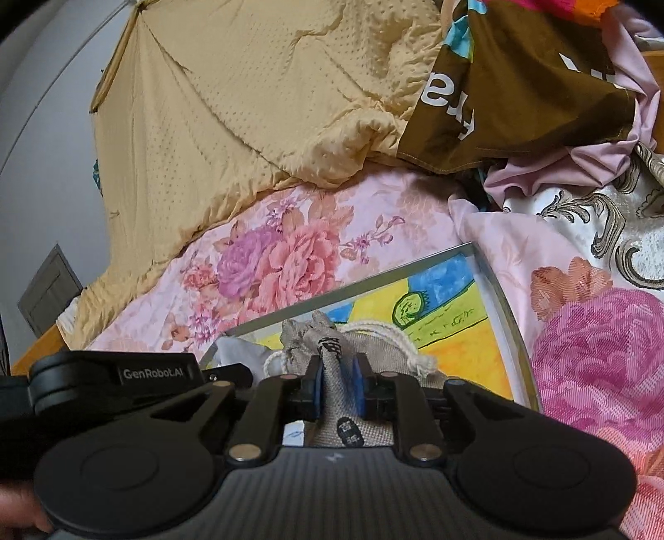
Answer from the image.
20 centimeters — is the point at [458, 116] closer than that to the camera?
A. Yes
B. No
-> B.
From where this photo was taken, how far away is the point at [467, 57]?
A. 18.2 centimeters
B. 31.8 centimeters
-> B.
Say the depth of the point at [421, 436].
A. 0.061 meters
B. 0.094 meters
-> A.
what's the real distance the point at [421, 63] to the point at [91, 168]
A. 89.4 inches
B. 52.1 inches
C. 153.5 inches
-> B.
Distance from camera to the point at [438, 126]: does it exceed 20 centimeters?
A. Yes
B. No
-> A.
